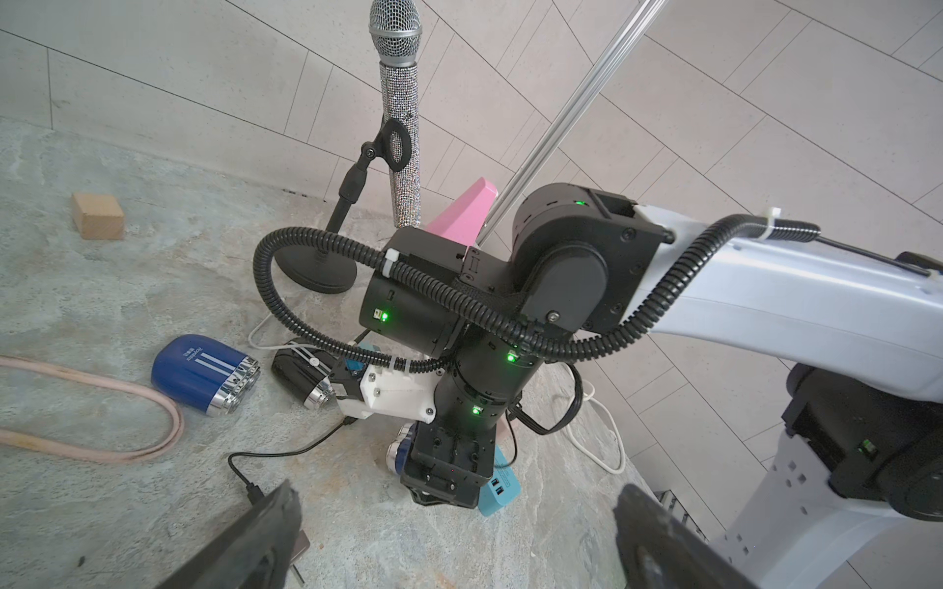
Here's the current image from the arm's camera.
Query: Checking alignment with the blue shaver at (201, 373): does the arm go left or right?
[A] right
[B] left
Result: B
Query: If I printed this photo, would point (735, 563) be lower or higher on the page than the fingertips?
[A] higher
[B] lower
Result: B
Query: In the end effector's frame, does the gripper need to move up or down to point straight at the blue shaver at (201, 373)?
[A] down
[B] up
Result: A
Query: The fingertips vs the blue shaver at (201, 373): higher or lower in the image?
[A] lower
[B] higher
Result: A
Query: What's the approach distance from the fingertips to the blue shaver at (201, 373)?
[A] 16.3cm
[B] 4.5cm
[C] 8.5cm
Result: A
